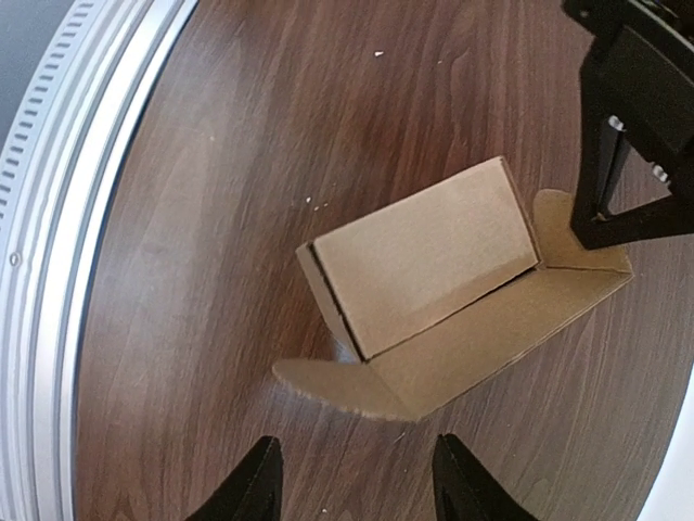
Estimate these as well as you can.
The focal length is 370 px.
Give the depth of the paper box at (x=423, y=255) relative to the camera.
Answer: Maybe 0.181 m.
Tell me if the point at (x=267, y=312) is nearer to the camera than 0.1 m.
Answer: no
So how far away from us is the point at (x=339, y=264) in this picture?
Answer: Maybe 0.179 m.
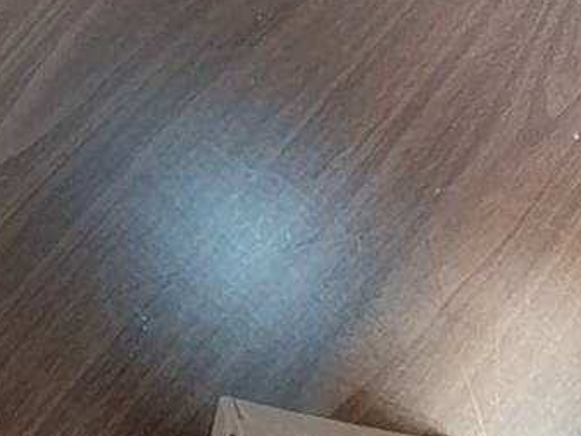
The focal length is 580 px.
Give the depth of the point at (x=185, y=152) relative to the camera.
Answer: Maybe 0.250 m.
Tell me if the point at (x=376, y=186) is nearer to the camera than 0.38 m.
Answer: yes
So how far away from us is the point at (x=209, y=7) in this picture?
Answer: Maybe 0.267 m.
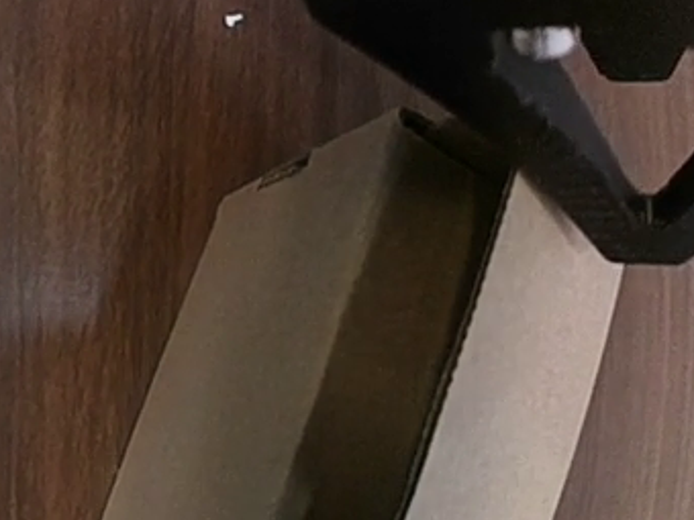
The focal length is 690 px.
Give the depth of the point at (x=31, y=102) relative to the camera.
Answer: Maybe 0.177 m.
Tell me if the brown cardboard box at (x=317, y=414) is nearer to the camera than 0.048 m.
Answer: no
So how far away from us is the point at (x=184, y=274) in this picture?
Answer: Maybe 0.196 m.
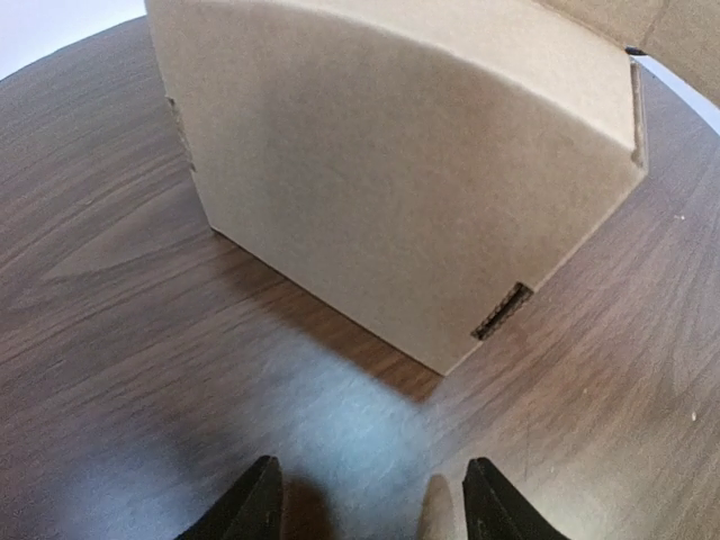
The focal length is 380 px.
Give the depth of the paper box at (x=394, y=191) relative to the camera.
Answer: Maybe 0.073 m.
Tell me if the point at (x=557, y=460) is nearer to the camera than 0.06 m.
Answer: no
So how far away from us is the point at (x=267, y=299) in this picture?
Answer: Maybe 0.129 m.
